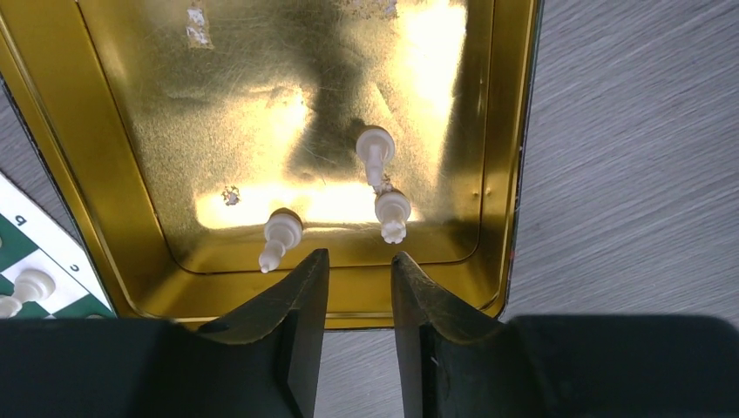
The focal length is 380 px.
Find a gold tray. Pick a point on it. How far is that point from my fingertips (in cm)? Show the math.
Where the fingertips would meet: pixel (357, 259), depth ≈ 14.9 cm
Gold tray: pixel (188, 97), depth ≈ 17.0 cm
Ahead = object depth - fingertip depth = 17.0 - 14.9 = 2.1 cm
Right of the fingertips ≈ -7.7 cm
Down from the fingertips ≈ -7.0 cm
Straight-line distance = √(ahead² + right² + down²) = √(2.1² + (-7.7)² + (-7.0)²) = 10.6 cm
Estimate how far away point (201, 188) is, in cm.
19.1
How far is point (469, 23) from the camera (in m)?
0.152
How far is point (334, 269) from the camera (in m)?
0.210
